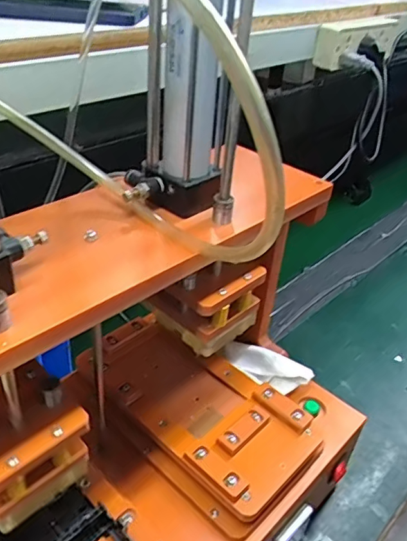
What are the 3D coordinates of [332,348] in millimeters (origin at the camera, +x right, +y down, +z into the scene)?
(205, 124, 797)

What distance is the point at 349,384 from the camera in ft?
2.44

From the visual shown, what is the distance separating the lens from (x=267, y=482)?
0.43 meters

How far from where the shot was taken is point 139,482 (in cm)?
46.0

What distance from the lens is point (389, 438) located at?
2.196ft

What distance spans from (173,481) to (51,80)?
0.35m

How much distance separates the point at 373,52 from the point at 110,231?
49.9 cm

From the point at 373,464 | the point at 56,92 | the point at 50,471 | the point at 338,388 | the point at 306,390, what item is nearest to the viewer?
the point at 50,471

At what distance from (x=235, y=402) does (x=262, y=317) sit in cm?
10.9

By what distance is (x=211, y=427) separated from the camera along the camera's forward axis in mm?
472

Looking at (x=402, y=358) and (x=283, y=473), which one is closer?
(x=283, y=473)

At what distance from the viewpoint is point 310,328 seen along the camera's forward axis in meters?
0.82

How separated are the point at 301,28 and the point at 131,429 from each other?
531mm

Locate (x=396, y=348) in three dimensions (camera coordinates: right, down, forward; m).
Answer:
(0.316, 0.128, 0.825)

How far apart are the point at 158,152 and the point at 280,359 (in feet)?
0.92

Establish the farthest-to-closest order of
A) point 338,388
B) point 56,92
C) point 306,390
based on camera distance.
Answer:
point 338,388, point 306,390, point 56,92

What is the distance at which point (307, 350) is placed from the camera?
31.48 inches

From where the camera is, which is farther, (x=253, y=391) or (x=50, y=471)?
(x=253, y=391)

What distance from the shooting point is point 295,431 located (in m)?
0.47

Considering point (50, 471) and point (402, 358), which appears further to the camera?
point (402, 358)

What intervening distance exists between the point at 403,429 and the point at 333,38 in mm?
520

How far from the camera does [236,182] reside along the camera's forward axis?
0.52 metres

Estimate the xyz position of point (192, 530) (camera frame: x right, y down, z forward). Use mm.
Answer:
(-10, 224, 431)
